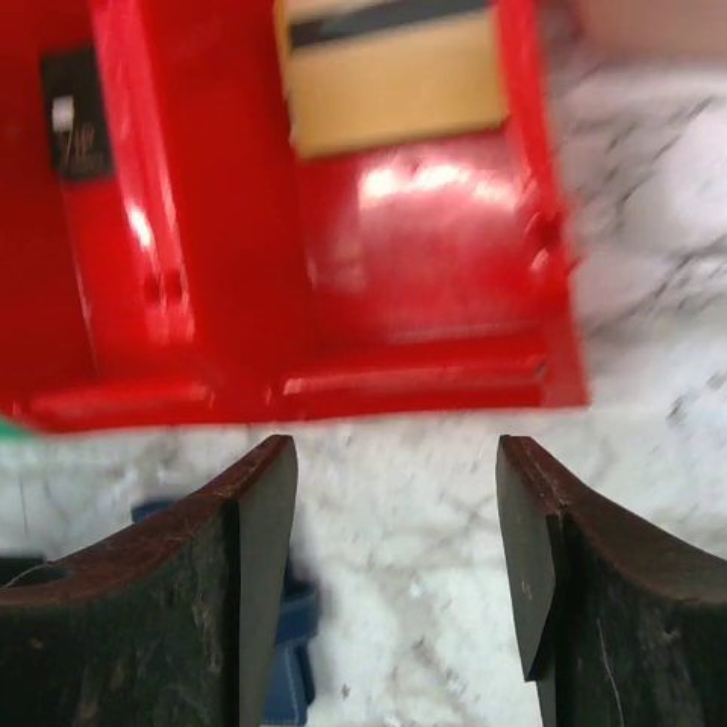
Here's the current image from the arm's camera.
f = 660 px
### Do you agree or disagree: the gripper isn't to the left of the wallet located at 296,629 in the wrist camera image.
Agree

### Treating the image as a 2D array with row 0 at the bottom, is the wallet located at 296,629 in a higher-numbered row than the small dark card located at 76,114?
No

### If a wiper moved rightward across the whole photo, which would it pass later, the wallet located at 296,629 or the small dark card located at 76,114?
The wallet

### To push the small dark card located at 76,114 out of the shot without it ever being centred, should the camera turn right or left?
Right

